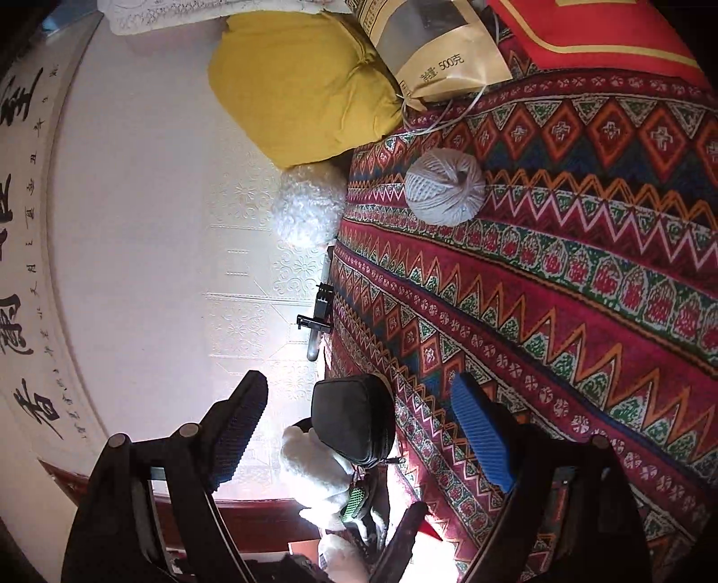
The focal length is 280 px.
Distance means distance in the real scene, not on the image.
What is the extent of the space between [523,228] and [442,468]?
0.21 metres

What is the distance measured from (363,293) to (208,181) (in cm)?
43.0

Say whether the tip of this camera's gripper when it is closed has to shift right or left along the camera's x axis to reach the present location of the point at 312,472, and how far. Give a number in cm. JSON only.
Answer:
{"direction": "left", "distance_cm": 7.1}

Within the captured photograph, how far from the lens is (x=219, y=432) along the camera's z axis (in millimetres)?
70

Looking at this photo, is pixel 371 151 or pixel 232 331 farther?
pixel 232 331

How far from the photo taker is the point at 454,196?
0.17 metres

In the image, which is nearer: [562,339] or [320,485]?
[562,339]

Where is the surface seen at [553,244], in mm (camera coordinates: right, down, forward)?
(120, -32, 133)

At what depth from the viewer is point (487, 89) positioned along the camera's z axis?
16.9cm

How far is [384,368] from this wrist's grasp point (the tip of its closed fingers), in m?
0.21

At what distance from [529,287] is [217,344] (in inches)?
27.16

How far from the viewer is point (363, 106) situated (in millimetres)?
309

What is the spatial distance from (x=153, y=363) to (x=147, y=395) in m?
0.13

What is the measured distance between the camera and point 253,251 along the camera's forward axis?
59.5cm

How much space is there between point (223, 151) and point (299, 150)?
20.0 centimetres

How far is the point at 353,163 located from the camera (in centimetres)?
47.6

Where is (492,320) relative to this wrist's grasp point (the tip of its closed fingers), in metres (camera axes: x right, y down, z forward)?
(0.099, -0.020, 0.055)

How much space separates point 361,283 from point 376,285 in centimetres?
5.2

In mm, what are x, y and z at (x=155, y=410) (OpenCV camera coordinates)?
(-622, 351, 642)

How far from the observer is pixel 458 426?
0.20 metres

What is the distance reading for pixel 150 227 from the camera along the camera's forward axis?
19.26 inches

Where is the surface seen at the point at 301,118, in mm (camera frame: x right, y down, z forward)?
(-82, -277, 355)

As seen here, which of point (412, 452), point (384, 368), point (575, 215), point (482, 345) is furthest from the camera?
point (384, 368)

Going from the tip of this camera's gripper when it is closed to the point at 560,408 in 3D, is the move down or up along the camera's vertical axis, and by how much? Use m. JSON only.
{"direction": "down", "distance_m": 0.029}

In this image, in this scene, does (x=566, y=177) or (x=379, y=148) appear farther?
(x=379, y=148)

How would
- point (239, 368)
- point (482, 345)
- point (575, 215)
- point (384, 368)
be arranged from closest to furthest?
point (575, 215) → point (482, 345) → point (384, 368) → point (239, 368)

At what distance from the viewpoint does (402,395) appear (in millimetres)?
289
